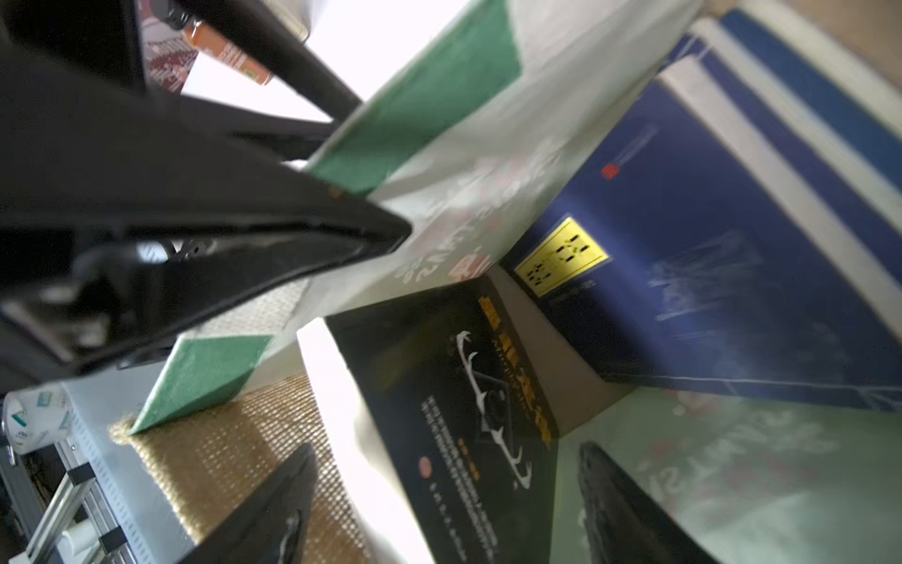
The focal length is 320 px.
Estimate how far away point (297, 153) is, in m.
0.104
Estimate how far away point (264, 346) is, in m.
0.114
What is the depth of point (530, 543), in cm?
15.4
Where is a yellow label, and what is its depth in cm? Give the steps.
Location: (568, 253)
Endpoints: (541, 243), (574, 277)
Apparent span = sqrt((574 - 541)^2 + (277 - 243)^2) = 47 px
Physical span: about 3.0 cm
Depth = focal length * physical span / apparent span = 320 * 3.0 / 47 = 20.4 cm
